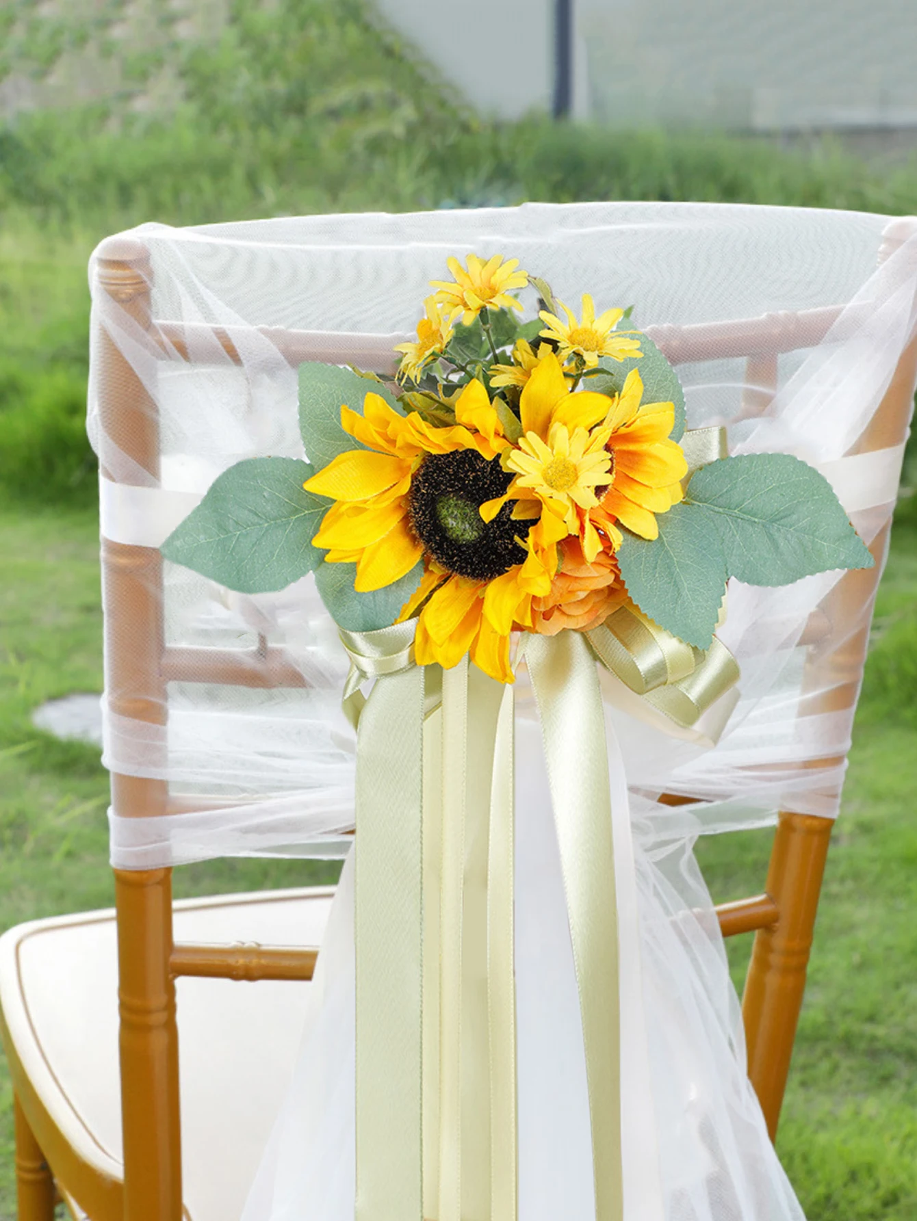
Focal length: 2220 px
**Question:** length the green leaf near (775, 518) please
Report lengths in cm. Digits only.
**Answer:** 9.8

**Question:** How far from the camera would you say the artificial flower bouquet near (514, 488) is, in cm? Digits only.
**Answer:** 100.2

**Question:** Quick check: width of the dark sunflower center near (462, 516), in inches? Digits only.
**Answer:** 2.5

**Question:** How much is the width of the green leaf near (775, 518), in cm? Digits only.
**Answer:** 6.4

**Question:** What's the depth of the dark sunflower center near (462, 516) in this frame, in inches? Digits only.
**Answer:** 40.5

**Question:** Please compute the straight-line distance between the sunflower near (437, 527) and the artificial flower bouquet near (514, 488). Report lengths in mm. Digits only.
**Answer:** 51

